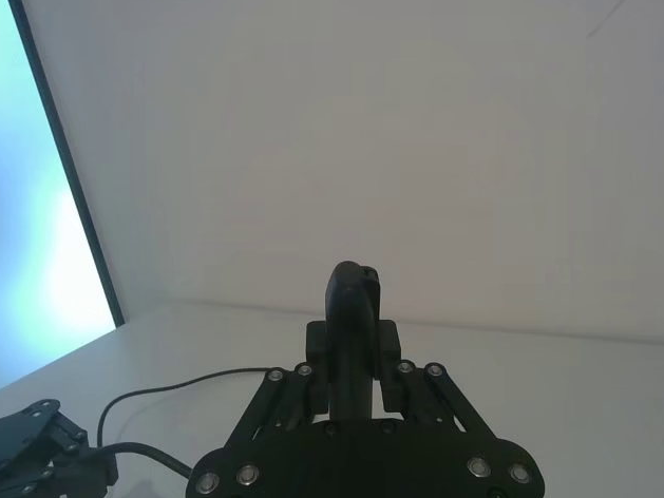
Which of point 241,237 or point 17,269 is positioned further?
point 17,269

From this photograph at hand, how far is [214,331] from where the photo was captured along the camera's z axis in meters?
0.688

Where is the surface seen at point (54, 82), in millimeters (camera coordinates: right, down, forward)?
(-572, -343, 848)

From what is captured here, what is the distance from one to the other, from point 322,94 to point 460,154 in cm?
21.6

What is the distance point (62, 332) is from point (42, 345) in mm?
98

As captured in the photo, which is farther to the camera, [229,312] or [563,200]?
[229,312]

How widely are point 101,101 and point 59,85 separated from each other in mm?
124

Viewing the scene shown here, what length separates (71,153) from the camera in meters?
0.913

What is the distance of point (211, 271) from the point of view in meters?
0.845

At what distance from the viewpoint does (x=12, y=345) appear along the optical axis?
1185 mm

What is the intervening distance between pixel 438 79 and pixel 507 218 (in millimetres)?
199

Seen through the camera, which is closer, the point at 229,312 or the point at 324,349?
the point at 324,349

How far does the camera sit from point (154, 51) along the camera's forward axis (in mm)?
705

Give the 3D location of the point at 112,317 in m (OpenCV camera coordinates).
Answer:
(-0.562, 0.174, 1.058)

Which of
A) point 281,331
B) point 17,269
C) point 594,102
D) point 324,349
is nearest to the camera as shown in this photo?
point 324,349

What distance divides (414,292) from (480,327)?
11.1 centimetres

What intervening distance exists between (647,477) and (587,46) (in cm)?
42.5

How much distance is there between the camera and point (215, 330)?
692 mm

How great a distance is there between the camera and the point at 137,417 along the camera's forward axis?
20.05 inches

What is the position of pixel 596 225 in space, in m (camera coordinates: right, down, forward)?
(0.321, -0.029, 0.497)

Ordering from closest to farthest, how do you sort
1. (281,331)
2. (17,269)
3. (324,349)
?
(324,349) → (281,331) → (17,269)

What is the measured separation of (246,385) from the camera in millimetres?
537

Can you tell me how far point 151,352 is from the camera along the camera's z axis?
0.658 metres
